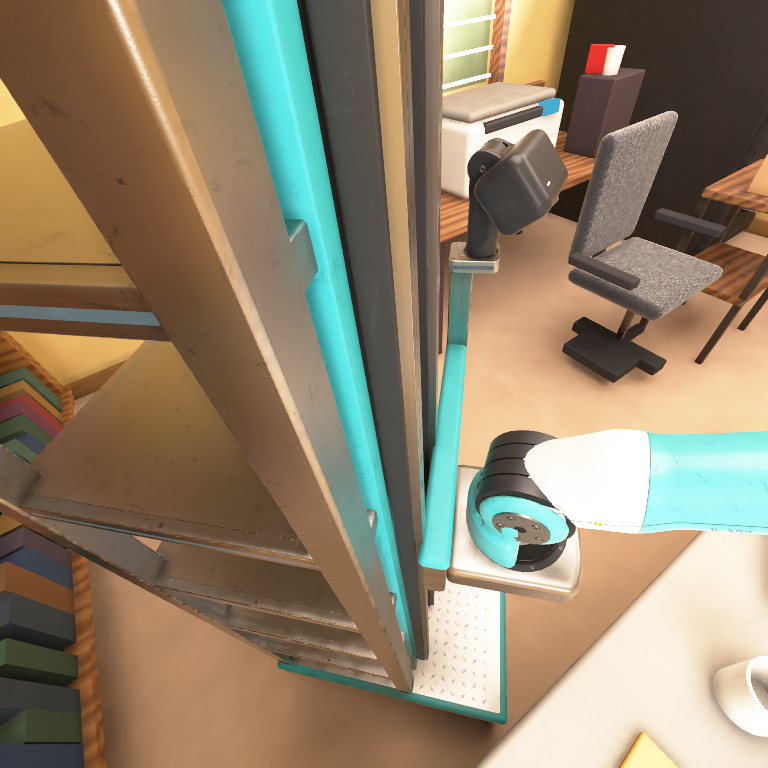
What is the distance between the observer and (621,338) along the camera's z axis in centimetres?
186.2

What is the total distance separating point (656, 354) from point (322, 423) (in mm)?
2367

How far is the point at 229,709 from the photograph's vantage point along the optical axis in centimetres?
117.6

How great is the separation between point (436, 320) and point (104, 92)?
323 mm

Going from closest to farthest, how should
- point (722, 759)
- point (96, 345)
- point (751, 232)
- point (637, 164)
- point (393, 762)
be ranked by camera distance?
point (722, 759) < point (393, 762) < point (637, 164) < point (96, 345) < point (751, 232)

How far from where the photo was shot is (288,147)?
133mm

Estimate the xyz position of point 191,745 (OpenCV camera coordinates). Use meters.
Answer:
(-0.569, 1.069, 1.126)

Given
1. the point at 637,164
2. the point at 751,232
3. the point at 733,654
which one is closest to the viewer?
the point at 733,654

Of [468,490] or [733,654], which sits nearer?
[468,490]

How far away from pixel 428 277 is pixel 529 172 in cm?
19.4

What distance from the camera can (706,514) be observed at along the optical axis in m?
0.320

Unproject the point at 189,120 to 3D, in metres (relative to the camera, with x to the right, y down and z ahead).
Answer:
(-0.045, -0.060, 0.087)

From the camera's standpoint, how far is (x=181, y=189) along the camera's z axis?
93 millimetres

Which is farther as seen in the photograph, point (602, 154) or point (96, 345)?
point (96, 345)

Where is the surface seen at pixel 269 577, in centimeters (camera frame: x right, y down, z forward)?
(-16.7, 28.3, 55.7)

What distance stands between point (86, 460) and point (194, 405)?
0.386 ft

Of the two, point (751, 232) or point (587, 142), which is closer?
point (587, 142)

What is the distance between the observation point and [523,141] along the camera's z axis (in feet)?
1.462

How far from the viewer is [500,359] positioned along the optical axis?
2.109 metres

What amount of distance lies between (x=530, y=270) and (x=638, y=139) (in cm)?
129.3

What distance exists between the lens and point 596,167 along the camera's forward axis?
4.641ft

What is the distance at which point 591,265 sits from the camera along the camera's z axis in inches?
58.78

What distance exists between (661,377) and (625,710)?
5.883 feet
